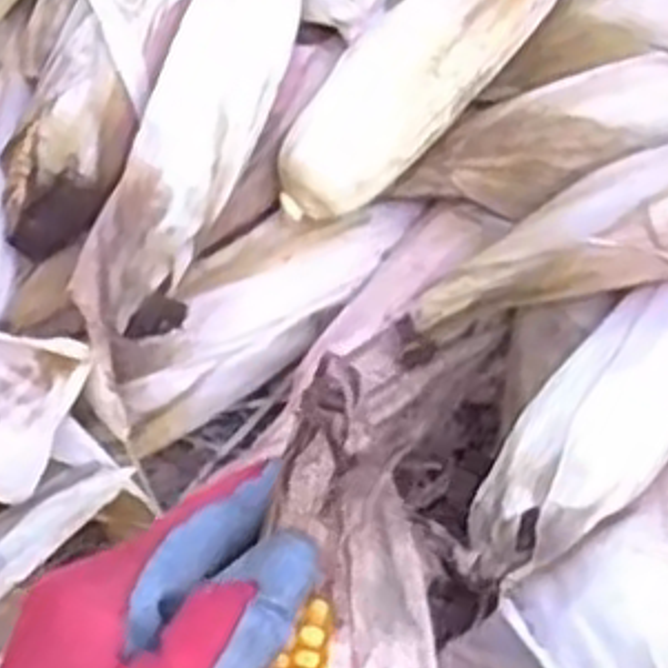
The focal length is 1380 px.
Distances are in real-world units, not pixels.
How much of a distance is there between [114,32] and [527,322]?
0.872ft

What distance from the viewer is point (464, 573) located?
618mm

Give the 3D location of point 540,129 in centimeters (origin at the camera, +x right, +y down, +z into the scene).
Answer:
(10.3, -10.2, 71.7)

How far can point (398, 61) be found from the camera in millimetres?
725

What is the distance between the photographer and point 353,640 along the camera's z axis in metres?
0.361

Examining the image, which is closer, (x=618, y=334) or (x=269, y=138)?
(x=618, y=334)

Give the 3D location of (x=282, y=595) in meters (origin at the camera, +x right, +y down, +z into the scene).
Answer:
(-0.013, 0.066, 0.346)

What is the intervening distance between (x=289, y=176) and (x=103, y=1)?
0.138 meters

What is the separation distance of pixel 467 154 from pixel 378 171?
47mm

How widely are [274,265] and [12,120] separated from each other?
0.544ft

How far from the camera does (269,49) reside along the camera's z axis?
726mm

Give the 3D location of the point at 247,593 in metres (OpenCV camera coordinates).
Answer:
(-0.022, 0.066, 0.346)

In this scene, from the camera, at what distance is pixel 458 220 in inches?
29.82

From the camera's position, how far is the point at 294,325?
749mm

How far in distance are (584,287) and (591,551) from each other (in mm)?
132

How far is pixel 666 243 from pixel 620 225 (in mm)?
22

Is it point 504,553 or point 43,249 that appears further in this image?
point 43,249

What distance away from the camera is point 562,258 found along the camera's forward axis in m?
0.669

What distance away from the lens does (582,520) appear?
2.081 feet

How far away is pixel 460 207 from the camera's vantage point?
2.495 feet
